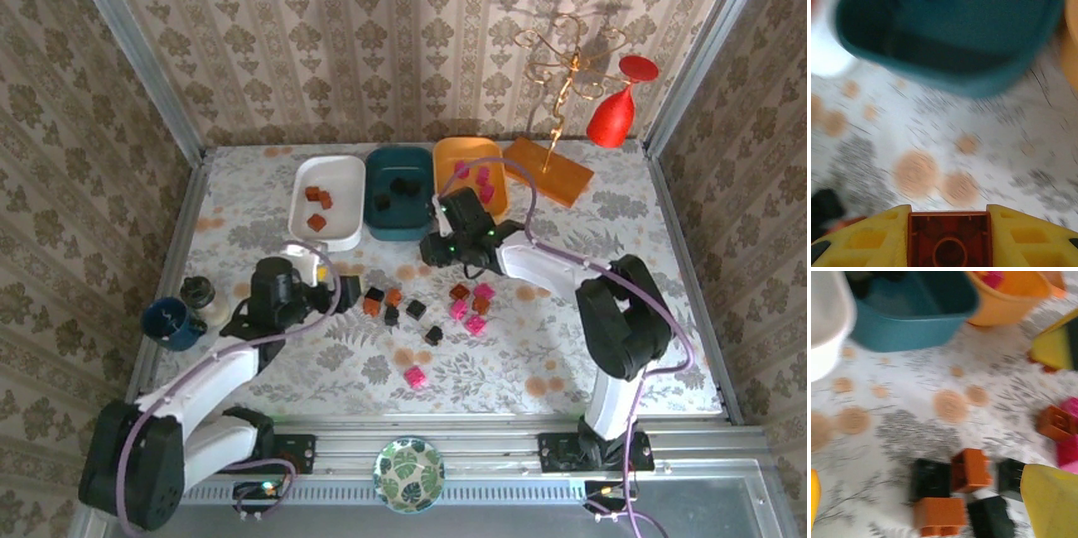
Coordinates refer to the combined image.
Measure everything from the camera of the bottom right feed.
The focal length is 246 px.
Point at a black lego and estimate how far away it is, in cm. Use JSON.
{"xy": [930, 479], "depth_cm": 19.7}
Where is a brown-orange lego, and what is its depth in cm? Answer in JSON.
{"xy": [970, 467], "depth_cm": 20.4}
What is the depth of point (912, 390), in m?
0.27
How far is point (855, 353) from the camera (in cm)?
26.9
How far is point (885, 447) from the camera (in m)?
0.22
